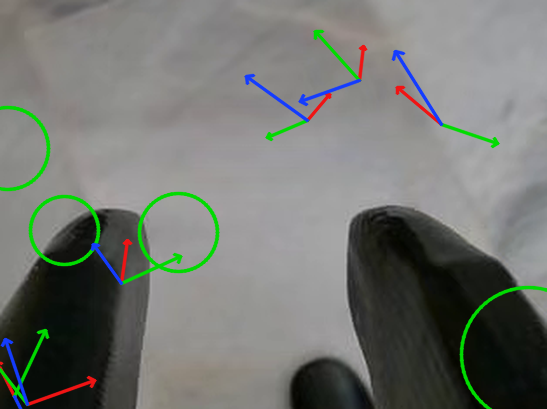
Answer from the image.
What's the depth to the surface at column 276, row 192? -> 65.5 centimeters
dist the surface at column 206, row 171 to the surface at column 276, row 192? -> 6.9 centimeters
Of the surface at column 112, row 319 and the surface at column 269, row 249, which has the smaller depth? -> the surface at column 112, row 319
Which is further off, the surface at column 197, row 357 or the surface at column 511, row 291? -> the surface at column 197, row 357
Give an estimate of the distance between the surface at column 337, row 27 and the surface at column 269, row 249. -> 22.1 centimeters
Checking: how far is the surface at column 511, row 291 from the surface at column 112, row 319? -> 4.0 centimeters
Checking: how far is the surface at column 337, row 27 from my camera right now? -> 67.0 centimeters
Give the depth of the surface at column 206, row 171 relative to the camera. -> 66.2 centimeters
